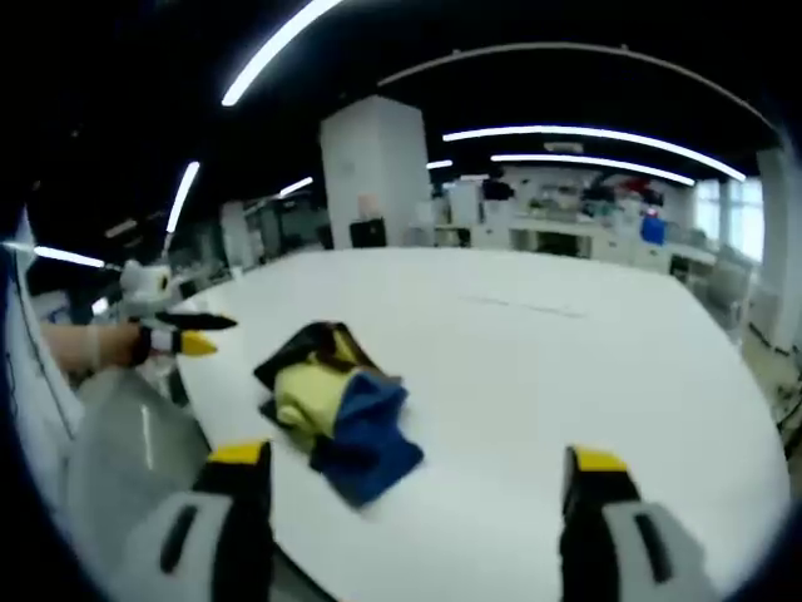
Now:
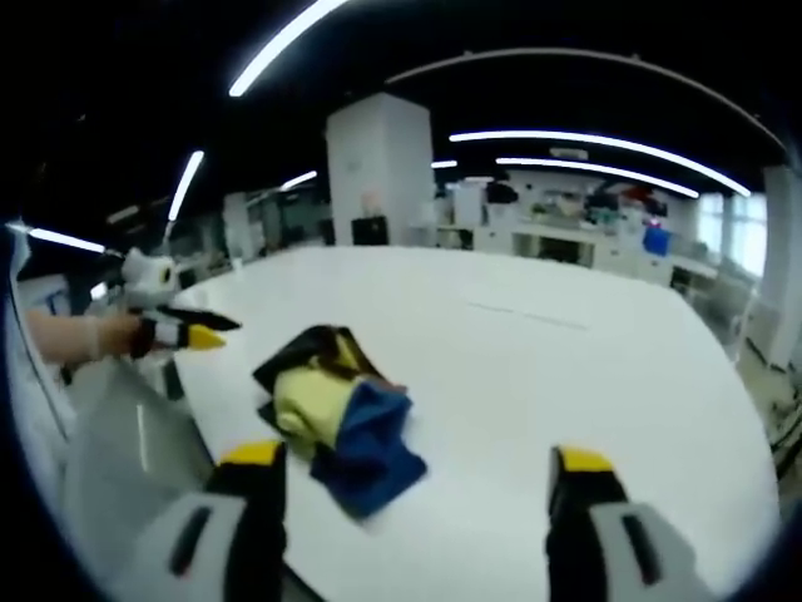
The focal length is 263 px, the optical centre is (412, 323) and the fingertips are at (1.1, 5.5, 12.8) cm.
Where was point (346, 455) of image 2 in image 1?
[343, 444]
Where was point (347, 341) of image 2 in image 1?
[344, 336]
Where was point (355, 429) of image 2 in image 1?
[351, 419]
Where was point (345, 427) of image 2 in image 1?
[341, 417]
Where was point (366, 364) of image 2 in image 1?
[362, 357]
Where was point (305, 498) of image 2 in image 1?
[302, 488]
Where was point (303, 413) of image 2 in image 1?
[302, 406]
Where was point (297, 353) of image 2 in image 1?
[296, 349]
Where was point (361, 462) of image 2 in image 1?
[358, 450]
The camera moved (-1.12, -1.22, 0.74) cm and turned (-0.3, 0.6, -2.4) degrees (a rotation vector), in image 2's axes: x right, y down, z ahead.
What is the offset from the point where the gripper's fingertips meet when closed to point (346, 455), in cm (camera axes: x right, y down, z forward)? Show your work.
Match in image 1: (343, 444)
Lens distortion: too large to triangulate
Estimated depth ≈ 20.0 cm
Right of the camera ≈ -5.7 cm
Down from the camera ≈ 11.3 cm
Offset = (right, down, depth) − fingertips = (-5.7, 11.3, 20.0) − (1.1, 5.5, 12.8) = (-6.8, 5.8, 7.2) cm
Between the fingers? no
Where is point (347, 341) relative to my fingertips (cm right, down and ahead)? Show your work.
Match in image 1: (344, 336)
Lens distortion: small
Without the rotation = (344, 336) rotated by (0.3, -0.6, 2.4) degrees = (341, 332)
Shift in y = 332 − 341 = -9 px, too small to triangulate
Estimated depth ≈ 33.1 cm
Right of the camera ≈ -8.4 cm
Down from the camera ≈ 2.3 cm
Offset = (right, down, depth) − fingertips = (-8.4, 2.3, 33.1) − (1.1, 5.5, 12.8) = (-9.5, -3.2, 20.3) cm
Between the fingers? no
